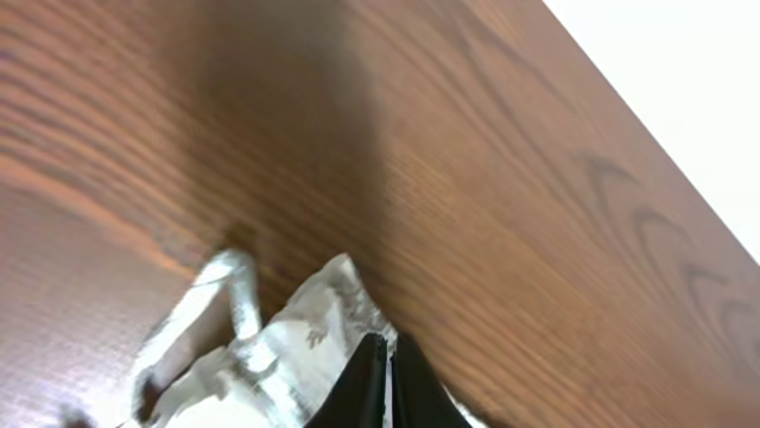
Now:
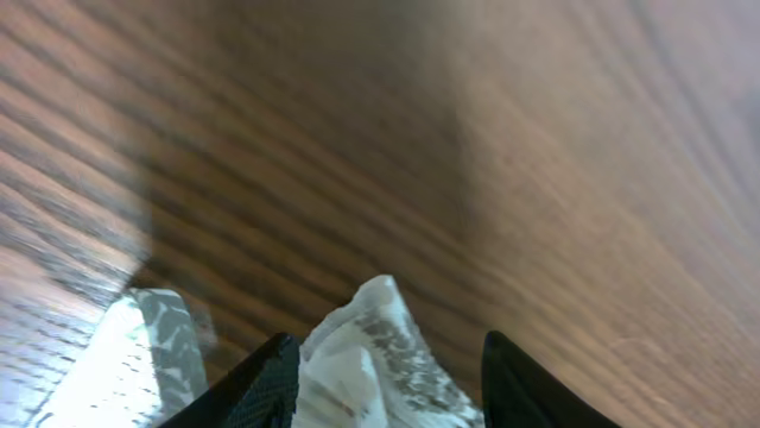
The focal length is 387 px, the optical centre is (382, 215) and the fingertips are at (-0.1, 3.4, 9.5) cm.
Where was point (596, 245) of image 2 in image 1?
[481, 245]
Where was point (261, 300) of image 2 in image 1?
[270, 268]
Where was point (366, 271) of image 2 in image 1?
[329, 252]
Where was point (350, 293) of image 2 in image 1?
[320, 264]
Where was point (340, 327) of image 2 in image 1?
[316, 284]
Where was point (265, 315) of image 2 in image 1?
[272, 277]
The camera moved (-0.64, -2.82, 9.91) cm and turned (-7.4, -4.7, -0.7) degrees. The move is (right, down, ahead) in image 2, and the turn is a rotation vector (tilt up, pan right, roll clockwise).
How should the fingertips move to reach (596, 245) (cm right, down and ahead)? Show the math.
Match in image 1: (481, 245)
Lens distortion: small
With the camera's turn undone = (481, 245) rotated by (7.4, 4.7, 0.7) degrees = (515, 196)
Shift in x = 515 - 596 = -81 px
Pixels from centre = 515 - 382 = 133 px
Depth = (focal length * move right - pixels from centre * move ahead) / shift = (387 * (-0.64) - 133 * 9.91) / (-81) = (-247.68 - 1318.03) / (-81) = -1565.71 / (-81) = 19.3 cm
Right of the camera ~ 10.8 cm
Down from the camera ~ 1.5 cm
From the fingertips = (right, down, depth) - fingertips = (10.8, 1.5, 19.3) - (-0.1, 3.4, 9.5) = (10.9, -1.9, 9.8) cm
Between the fingers? no
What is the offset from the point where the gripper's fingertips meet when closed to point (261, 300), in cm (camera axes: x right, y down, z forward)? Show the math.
Match in image 1: (270, 268)
Lens distortion: small
With the camera's turn undone = (270, 268) rotated by (7.4, 4.7, 0.7) degrees = (304, 216)
Shift in y = 216 - 300 = -84 px
Pixels from centre = 216 - 215 = 1 px
Depth = (focal length * move down - pixels from centre * move ahead) / shift = (387 * (-2.82) - 1 * 9.91) / (-84) = (-1091.34 - 9.91) / (-84) = -1101.25 / (-84) = 13.1 cm
Right of the camera = (x - centre x) * depth / focal length = (261 - 382) * 13.1 / 387 = -4.1 cm
Down from the camera = (y - centre y) * depth / focal length = (300 - 215) * 13.1 / 387 = 2.9 cm
From the fingertips = (right, down, depth) - fingertips = (-4.1, 2.9, 13.1) - (-0.1, 3.4, 9.5) = (-4.0, -0.5, 3.6) cm
Between the fingers? no
